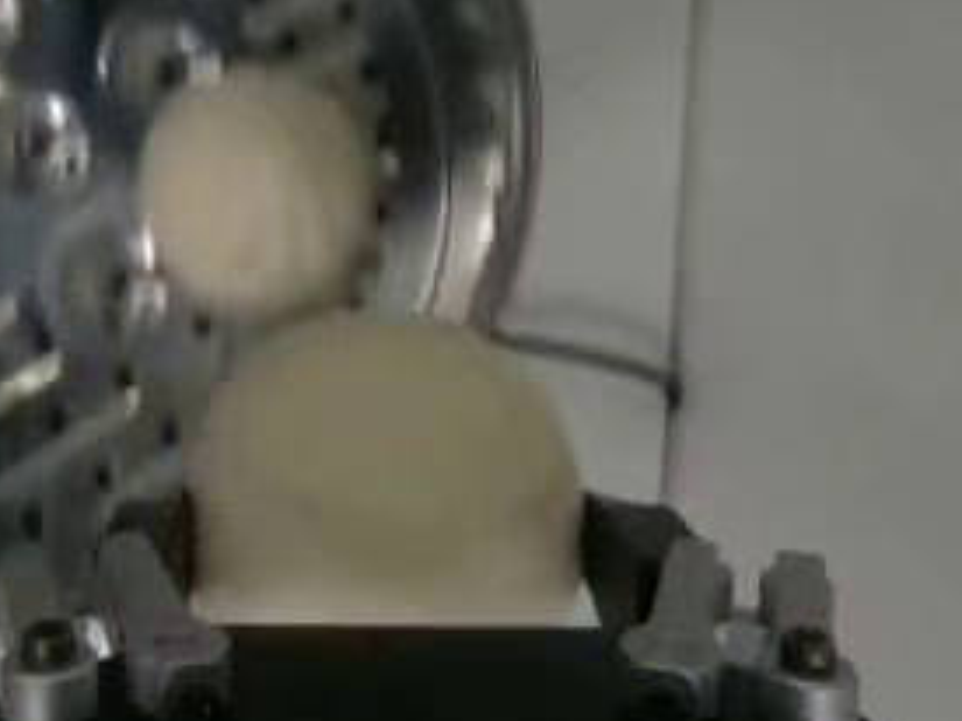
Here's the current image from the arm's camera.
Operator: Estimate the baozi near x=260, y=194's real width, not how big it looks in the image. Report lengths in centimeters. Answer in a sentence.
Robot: The real width of the baozi near x=260, y=194 is roughly 7.3 cm.
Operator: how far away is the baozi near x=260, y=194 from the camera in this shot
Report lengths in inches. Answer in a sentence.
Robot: Relative to the camera, the baozi near x=260, y=194 sits at a depth of 13.8 in.
